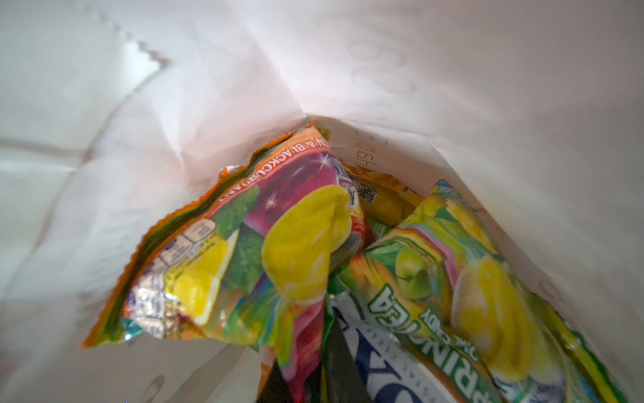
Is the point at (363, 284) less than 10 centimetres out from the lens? Yes
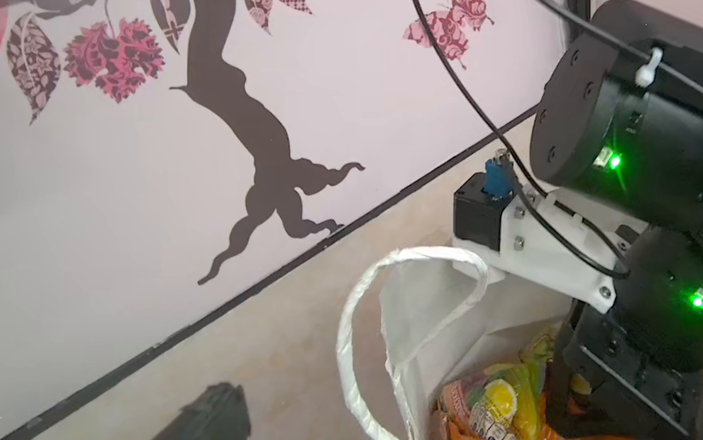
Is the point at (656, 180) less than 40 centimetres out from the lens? Yes
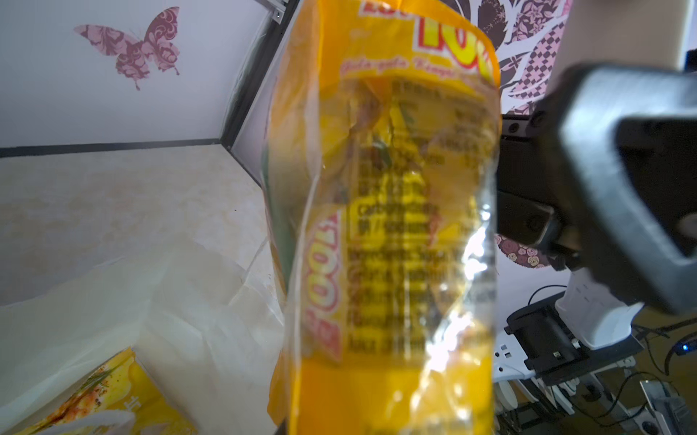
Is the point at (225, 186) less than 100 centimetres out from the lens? Yes
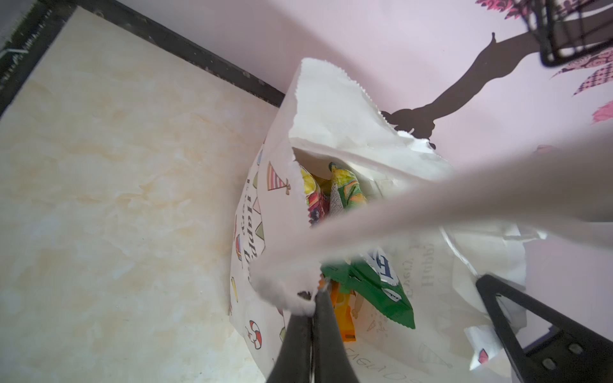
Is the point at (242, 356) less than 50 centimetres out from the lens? Yes
